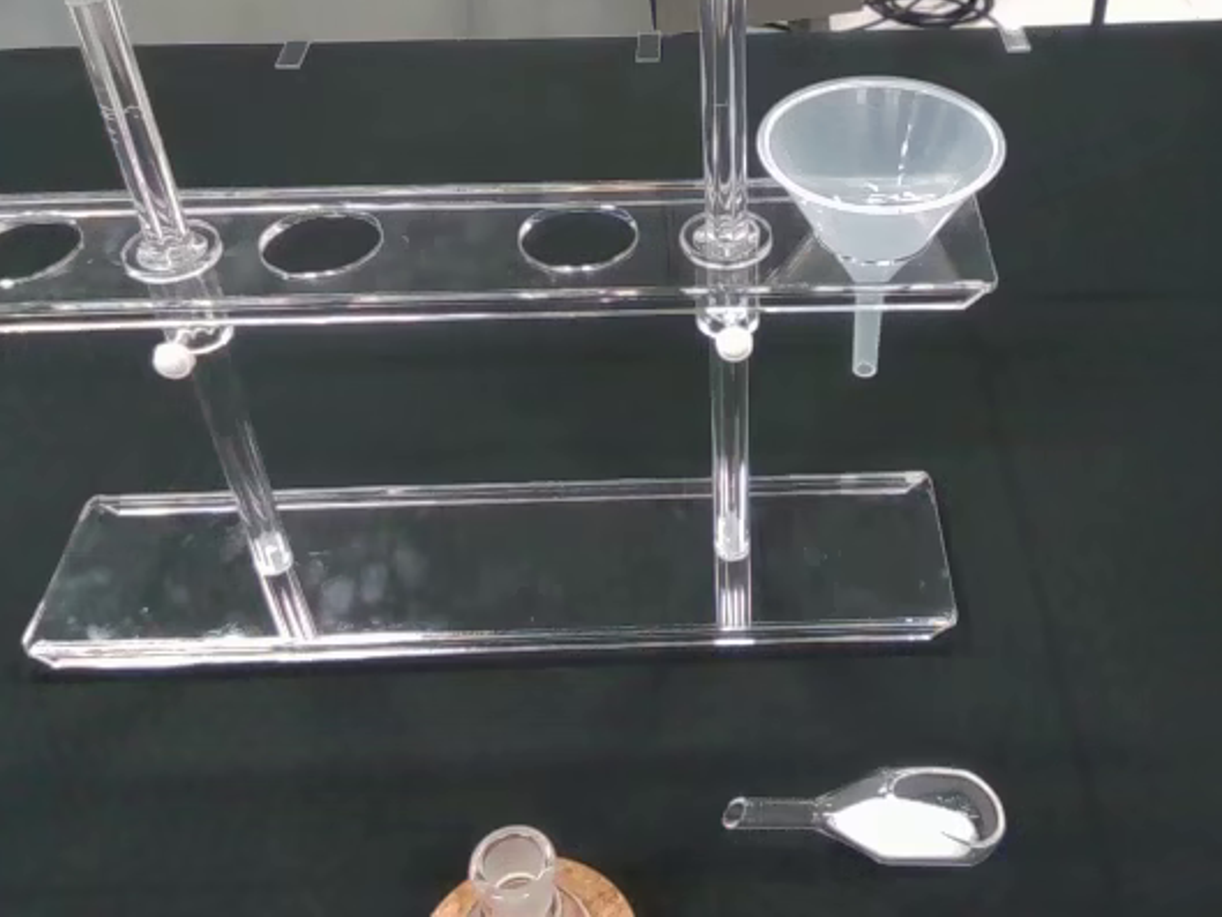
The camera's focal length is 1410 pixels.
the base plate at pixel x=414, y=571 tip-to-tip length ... 407 mm
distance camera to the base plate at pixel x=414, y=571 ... 650 mm
